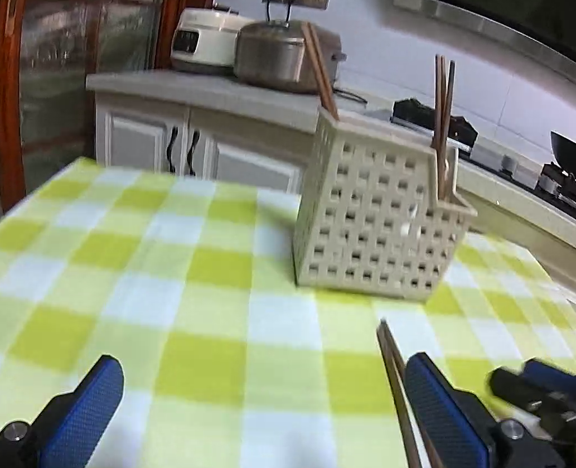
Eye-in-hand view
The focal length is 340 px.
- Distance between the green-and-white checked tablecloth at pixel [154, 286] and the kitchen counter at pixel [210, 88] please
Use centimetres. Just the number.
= 60.6
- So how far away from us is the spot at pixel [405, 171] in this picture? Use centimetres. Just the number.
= 25.5
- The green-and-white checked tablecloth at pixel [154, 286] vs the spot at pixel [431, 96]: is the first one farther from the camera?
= No.
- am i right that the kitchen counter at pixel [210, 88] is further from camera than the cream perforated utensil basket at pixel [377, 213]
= Yes.
